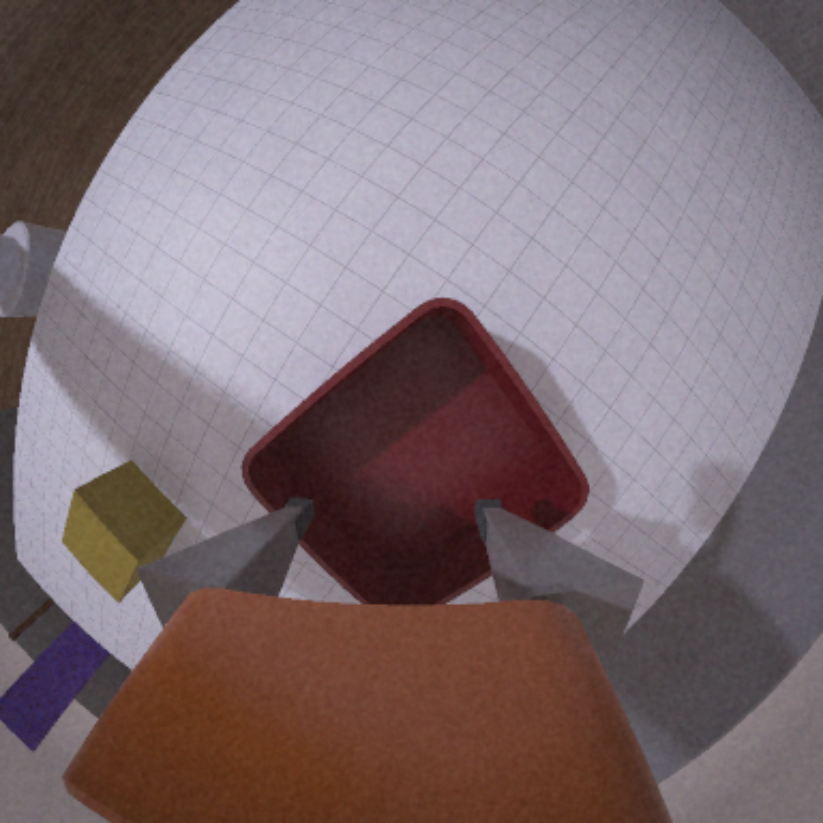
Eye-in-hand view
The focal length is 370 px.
Which is closer to the gripper's jaws: the bin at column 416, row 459, or the cube?
A) the cube
B) the bin
Answer: B) the bin
Would you say the point at column 341, row 58 is left or right of the gripper?
A) right
B) left
Answer: B) left
vertical offset of the point at column 219, row 423 from the tool axis in the gripper's frame?
Answer: Up 14 mm.
What translation, sideways and vertical only, points the jaws at the point at column 228, row 378?
A) right 106 mm; up 42 mm
B) left 106 mm; up 42 mm
C) left 106 mm; down 42 mm
D) right 106 mm; down 42 mm
Answer: B) left 106 mm; up 42 mm
Compared with the jaws, is the point at column 219, row 423 on the left or the right?
A) right
B) left
Answer: B) left
